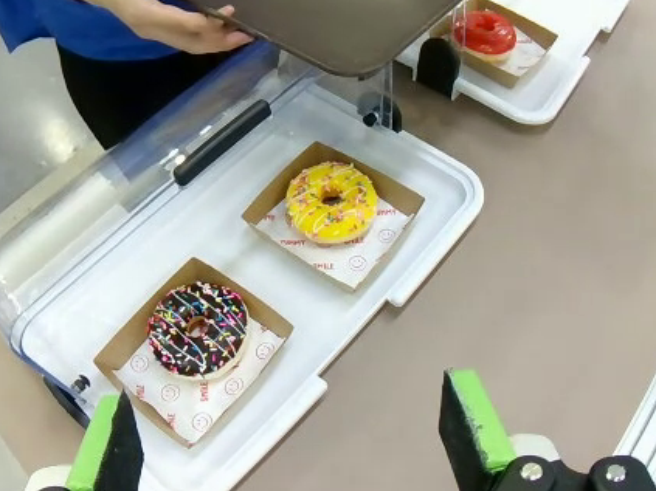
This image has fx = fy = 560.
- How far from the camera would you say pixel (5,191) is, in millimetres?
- That's 1795 mm.
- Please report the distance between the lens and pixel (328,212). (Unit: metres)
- Around 0.563 m.
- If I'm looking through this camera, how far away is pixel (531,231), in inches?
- Roughly 23.0 in.
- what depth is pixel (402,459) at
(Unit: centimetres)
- Roughly 46.7 cm from the viewpoint.
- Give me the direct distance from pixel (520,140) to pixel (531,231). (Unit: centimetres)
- roughly 13.1 cm
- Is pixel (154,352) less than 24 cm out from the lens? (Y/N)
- N
